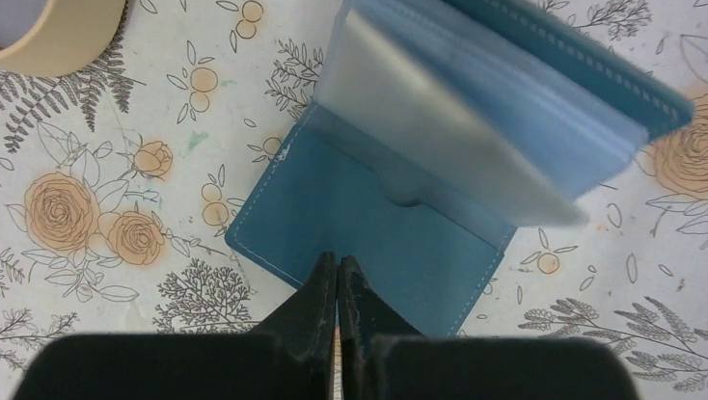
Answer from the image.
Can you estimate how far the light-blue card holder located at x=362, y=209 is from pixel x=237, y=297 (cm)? About 8.5 cm.
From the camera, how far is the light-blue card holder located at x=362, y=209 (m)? About 0.151 m.
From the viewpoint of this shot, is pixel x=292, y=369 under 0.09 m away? Yes.
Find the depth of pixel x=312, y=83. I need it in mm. About 183 mm.
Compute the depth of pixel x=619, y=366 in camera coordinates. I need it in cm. About 3.3 cm.
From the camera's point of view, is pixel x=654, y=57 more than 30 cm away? No.
